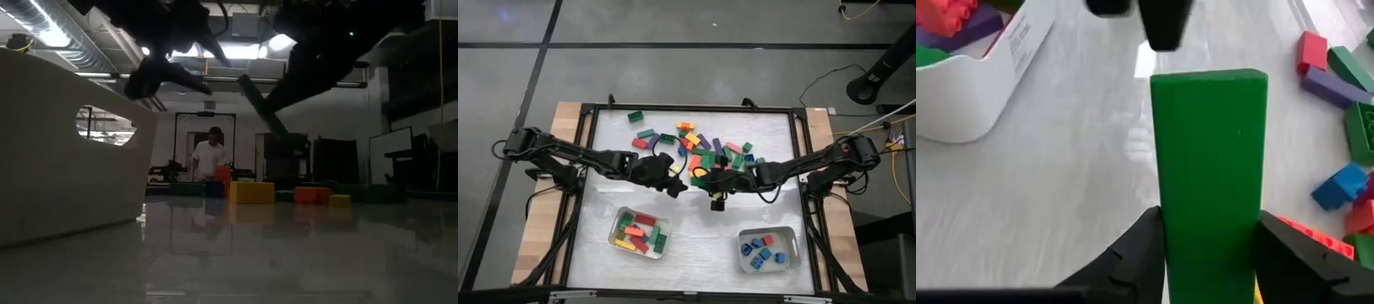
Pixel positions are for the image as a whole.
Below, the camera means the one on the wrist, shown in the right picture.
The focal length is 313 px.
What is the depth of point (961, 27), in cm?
26.2
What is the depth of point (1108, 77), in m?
0.293
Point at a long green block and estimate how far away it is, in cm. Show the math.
Pixel: (1209, 182)
Opposite edges: (1161, 204), (1260, 198)
Size in the image = sqrt((1260 - 1161)^2 + (204 - 198)^2) = 99 px
Actual size: about 2.9 cm
Depth = focal length * actual size / size in the image = 313 * 2.9 / 99 = 9.2 cm
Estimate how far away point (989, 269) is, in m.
0.196
